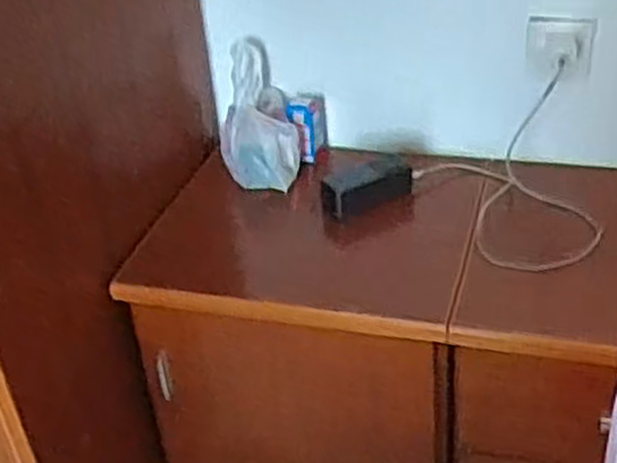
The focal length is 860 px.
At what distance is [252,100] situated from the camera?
128.4 centimetres

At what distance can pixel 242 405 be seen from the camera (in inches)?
47.97

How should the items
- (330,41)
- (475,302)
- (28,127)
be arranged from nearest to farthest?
(28,127), (475,302), (330,41)

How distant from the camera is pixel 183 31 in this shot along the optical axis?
123.7 centimetres

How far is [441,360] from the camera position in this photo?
41.54 inches

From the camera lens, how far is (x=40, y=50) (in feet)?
3.24

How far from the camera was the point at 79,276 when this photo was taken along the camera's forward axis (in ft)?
3.59

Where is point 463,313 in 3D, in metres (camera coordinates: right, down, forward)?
(0.205, 0.109, 1.142)

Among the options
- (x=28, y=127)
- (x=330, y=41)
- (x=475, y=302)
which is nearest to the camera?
(x=28, y=127)

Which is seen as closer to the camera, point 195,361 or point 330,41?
point 195,361

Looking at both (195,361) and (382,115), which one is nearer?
(195,361)

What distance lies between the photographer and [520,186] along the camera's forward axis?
1178 mm

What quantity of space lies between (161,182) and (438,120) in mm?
459

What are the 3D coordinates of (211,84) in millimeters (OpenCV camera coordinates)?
(-149, -225, 1322)

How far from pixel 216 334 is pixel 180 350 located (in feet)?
0.19

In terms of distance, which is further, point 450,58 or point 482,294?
point 450,58

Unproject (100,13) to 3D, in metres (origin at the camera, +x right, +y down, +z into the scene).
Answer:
(-0.257, -0.269, 1.065)

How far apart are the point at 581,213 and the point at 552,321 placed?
0.15 metres

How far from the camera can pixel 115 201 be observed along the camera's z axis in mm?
1124

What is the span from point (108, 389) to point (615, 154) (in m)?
0.78

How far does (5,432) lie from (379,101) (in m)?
0.75

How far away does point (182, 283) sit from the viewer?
51.11 inches

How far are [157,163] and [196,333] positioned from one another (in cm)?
24.2
